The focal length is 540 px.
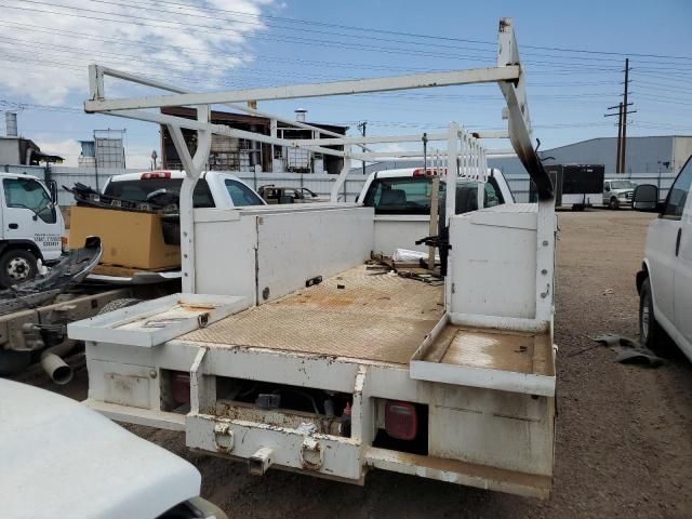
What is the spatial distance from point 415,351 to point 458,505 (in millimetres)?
1044

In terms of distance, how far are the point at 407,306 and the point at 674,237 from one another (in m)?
2.35

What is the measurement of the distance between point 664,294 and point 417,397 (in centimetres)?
331

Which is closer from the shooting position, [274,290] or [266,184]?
[274,290]

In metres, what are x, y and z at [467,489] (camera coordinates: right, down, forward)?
(0.73, 1.38, 3.23)

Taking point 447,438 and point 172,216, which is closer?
point 447,438

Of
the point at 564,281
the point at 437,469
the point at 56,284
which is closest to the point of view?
the point at 437,469

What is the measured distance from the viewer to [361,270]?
5.73 m

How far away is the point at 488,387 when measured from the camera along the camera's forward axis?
2320 mm

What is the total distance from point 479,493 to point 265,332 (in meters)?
1.59

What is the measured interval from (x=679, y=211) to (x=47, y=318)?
5.37 metres

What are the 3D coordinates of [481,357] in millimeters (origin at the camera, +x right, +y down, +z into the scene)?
(682, 492, 2707)

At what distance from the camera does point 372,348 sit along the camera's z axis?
2.91m

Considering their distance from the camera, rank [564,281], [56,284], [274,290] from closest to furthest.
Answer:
[274,290], [56,284], [564,281]

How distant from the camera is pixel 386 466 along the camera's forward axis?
98.6 inches

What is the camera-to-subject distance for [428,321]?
11.8 ft

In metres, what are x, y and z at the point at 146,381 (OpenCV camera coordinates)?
(-1.12, 0.68, 3.02)

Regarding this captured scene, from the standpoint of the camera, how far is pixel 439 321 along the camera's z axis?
3.27 m

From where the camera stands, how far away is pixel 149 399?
301 cm

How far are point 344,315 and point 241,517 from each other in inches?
55.8

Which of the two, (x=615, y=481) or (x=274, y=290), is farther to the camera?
(x=274, y=290)

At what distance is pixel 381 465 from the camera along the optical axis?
251 centimetres

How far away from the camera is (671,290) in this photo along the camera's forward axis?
4.43 m
